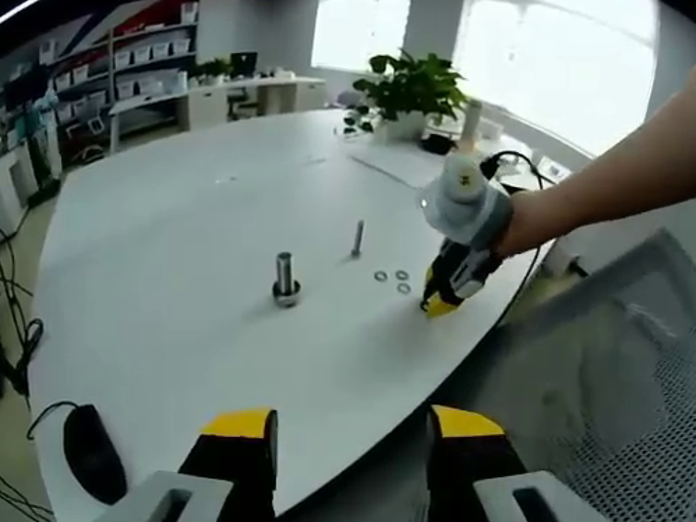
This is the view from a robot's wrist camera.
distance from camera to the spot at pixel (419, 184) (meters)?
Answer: 0.704 meters.
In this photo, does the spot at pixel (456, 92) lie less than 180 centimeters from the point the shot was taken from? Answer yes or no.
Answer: Yes.
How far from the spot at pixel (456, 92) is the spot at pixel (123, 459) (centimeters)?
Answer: 127.9 centimeters.
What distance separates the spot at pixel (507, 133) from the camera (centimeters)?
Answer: 213.6 centimeters.
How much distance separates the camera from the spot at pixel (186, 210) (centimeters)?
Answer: 51.1 centimeters.
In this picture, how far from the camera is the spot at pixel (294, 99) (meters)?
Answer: 3.072 meters.
